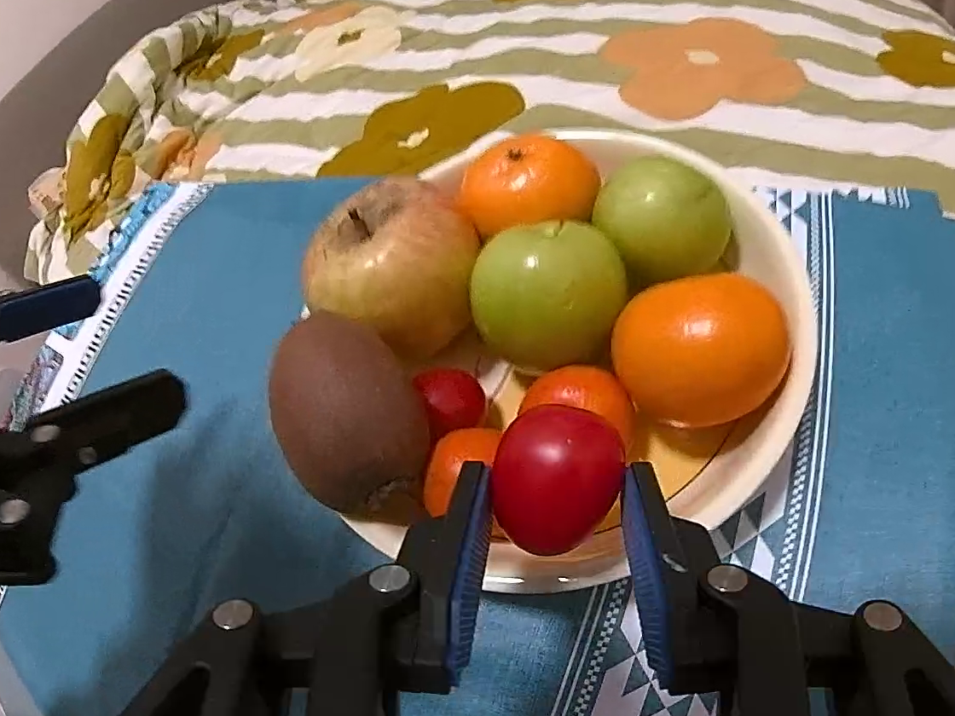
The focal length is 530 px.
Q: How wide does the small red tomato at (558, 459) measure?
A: That'd be about 2.9cm.
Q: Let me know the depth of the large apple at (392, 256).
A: 16.7cm from the camera.
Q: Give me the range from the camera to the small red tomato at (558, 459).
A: It's roughly 11.4cm from the lens.
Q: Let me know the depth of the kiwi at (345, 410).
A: About 14.3cm.
